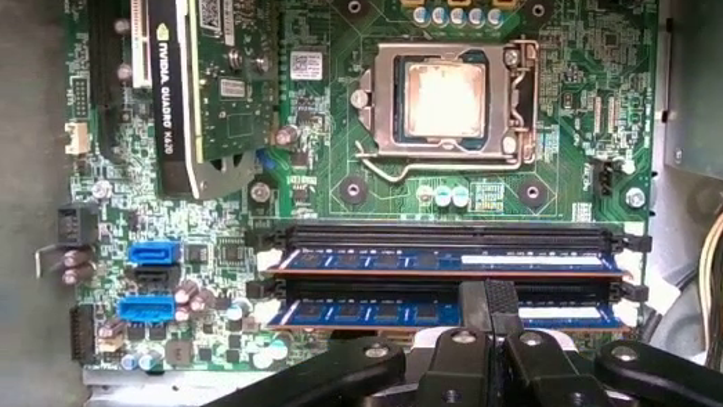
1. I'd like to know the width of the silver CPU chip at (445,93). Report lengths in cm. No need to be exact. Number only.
3
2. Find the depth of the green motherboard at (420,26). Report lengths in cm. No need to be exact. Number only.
22
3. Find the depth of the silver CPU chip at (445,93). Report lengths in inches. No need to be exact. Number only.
9
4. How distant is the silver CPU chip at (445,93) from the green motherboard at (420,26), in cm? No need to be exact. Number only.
3
